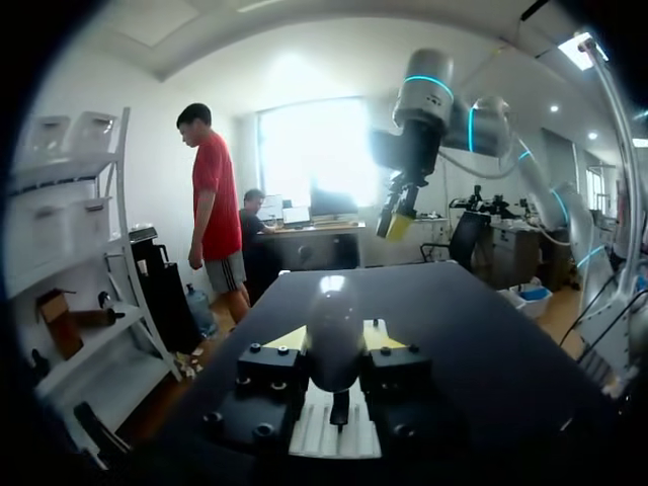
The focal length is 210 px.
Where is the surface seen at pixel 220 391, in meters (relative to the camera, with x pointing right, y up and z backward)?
(-0.177, -0.225, -0.242)

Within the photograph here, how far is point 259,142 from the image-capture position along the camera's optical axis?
112.90 inches

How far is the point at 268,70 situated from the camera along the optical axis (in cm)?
169.1

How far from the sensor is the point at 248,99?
2.24 meters

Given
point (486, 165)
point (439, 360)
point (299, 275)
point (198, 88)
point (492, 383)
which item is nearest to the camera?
point (492, 383)

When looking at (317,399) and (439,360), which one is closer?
(317,399)

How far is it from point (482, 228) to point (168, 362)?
230.0 cm

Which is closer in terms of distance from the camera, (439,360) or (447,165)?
(439,360)

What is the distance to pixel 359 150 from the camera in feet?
8.82

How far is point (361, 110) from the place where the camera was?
2.54 m

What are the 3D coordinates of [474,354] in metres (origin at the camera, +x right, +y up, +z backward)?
(0.240, -0.183, -0.270)

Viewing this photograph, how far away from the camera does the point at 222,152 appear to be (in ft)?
3.21

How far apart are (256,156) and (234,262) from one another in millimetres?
2336

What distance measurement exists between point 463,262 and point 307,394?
4.765ft

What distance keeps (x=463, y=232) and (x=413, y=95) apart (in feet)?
5.00

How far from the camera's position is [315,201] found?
255.8cm

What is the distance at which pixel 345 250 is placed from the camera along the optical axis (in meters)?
2.38
